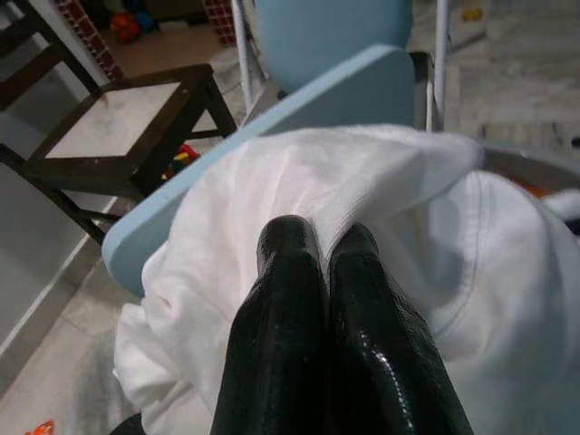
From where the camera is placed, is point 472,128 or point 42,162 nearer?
point 42,162

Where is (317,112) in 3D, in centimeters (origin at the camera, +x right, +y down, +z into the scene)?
(2.5, -10.6, 37.3)

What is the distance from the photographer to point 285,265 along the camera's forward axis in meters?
0.069

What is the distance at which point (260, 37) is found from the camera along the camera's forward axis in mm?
741

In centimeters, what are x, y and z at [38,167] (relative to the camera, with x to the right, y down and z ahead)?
(-59.5, -11.7, 85.3)

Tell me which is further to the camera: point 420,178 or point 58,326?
point 58,326

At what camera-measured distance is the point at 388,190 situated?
110 mm

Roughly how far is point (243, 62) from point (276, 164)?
2.530 ft

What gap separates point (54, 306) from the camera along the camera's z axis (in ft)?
3.467

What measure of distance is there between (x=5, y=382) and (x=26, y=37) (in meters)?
0.886

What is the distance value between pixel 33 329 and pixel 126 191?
1.871 ft

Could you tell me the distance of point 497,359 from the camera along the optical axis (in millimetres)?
113

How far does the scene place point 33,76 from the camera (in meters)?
0.930

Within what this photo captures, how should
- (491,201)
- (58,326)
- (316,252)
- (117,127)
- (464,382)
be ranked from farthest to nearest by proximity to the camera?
1. (58,326)
2. (117,127)
3. (491,201)
4. (464,382)
5. (316,252)

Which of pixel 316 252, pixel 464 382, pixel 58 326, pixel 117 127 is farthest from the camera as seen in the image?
pixel 58 326

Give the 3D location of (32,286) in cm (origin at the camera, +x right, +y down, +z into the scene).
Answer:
(-72.5, 19.3, 101.5)

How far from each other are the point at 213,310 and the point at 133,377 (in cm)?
6.3

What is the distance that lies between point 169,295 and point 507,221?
0.392 ft

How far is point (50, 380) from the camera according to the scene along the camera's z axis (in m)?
0.957

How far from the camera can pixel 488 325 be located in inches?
4.54

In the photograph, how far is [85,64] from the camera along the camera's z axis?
1106 millimetres

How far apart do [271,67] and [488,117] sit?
0.757 meters

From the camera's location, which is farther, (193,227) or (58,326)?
(58,326)
